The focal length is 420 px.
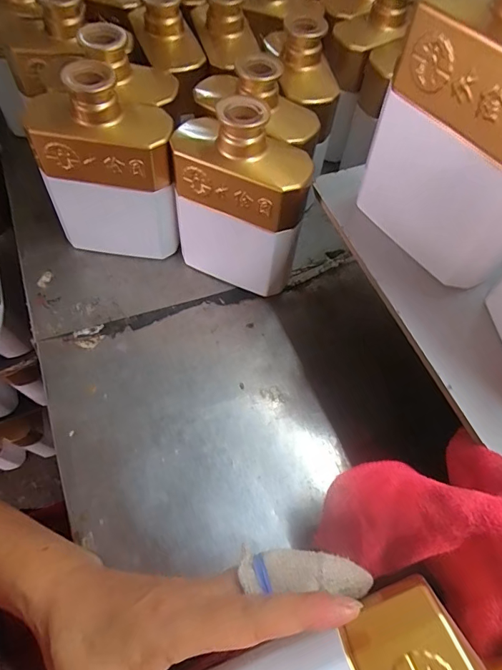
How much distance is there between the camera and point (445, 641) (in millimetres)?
169

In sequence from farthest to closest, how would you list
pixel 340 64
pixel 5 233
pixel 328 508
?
pixel 5 233 → pixel 340 64 → pixel 328 508

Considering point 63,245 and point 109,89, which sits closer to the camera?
point 109,89

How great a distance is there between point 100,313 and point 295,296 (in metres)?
0.188

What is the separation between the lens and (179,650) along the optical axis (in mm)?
182

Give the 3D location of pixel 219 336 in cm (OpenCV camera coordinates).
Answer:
(-2.9, 0.2, 39.3)

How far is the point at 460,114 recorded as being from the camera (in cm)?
21.2

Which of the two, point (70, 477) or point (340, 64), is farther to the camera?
point (340, 64)

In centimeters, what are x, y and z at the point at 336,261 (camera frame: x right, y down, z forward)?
(9.0, -7.7, 44.0)

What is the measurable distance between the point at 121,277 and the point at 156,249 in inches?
1.75

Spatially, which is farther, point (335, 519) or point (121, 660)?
point (335, 519)

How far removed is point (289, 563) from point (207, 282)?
279 millimetres

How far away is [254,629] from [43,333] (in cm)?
30.5

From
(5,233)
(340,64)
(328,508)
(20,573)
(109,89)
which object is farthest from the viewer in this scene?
(5,233)

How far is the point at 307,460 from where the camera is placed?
0.334 metres

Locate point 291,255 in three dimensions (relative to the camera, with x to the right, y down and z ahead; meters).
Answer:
(0.037, -0.072, 0.379)

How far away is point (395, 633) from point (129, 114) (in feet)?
1.234

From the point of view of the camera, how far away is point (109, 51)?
0.320m

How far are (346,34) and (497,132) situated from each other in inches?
11.25

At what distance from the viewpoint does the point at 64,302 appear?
1.303ft

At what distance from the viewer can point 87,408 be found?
0.346m

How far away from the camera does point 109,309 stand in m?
0.394

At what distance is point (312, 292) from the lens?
0.420 meters
